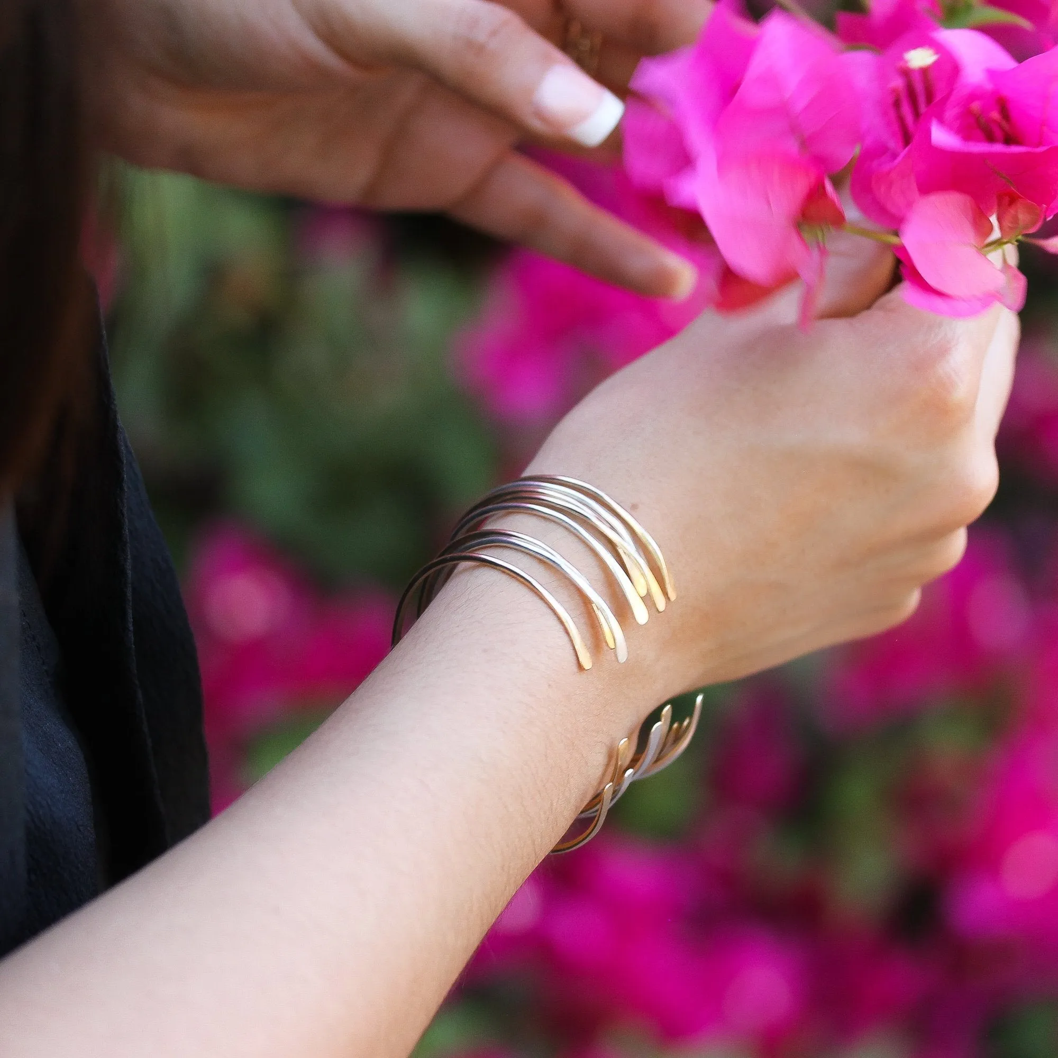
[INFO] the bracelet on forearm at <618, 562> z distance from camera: 0.34 meters.
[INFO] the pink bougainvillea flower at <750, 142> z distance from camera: 0.32 meters.
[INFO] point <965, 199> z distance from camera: 0.32 meters.
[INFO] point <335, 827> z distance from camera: 0.29 meters.
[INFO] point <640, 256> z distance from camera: 0.48 meters.
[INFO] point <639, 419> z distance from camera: 0.36 meters.
